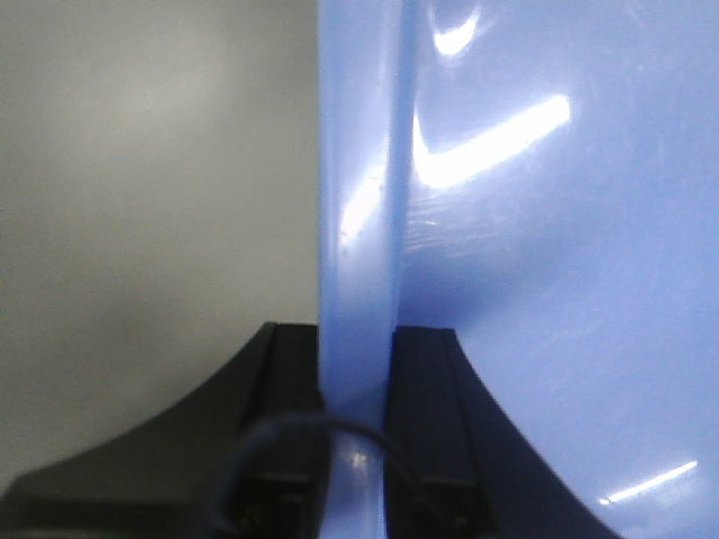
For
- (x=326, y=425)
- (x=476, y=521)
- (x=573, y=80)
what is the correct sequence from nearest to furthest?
(x=476, y=521)
(x=326, y=425)
(x=573, y=80)

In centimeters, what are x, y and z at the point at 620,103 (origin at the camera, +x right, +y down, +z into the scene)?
(6.6, -3.4, 13.4)

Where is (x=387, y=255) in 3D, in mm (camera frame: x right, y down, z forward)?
(7, 2, 94)

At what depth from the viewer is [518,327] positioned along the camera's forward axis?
6.07 inches

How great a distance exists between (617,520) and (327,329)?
141 mm

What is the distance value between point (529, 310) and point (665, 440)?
0.214 feet

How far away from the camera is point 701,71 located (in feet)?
0.453

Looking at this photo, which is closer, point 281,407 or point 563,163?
point 281,407

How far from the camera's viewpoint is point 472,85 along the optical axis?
5.15 inches

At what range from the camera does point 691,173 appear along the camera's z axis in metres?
0.144

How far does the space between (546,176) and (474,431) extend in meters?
0.081

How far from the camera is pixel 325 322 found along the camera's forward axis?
92mm

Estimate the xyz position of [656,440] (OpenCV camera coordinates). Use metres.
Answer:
(0.094, 0.060, 0.169)

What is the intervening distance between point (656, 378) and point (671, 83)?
0.083 m

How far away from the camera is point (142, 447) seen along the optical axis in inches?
2.62

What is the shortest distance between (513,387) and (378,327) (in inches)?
3.40

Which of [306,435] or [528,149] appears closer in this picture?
[306,435]

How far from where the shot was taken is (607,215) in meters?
0.144

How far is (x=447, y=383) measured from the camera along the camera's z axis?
0.293 ft

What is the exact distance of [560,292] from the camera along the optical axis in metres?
0.151

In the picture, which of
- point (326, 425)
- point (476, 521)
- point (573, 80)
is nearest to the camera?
point (476, 521)

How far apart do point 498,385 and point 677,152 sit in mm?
79

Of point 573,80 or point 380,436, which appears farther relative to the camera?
point 573,80
